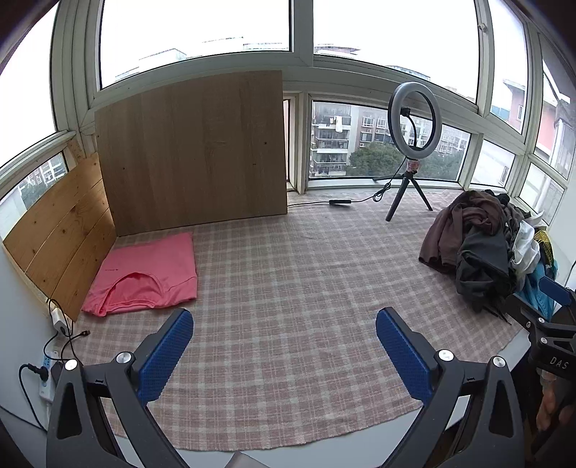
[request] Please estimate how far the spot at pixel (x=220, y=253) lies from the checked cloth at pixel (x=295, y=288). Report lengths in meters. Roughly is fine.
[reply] 0.20 meters
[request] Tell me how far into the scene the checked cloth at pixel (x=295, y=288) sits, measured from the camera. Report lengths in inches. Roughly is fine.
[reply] 17 inches
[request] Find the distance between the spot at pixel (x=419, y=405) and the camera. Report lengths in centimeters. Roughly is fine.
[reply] 23 centimeters
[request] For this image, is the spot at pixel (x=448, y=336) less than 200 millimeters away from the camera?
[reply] no
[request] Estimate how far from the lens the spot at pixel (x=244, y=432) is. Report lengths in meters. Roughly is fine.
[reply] 0.23 meters
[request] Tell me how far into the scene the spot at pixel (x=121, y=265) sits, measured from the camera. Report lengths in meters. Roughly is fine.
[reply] 0.45 meters
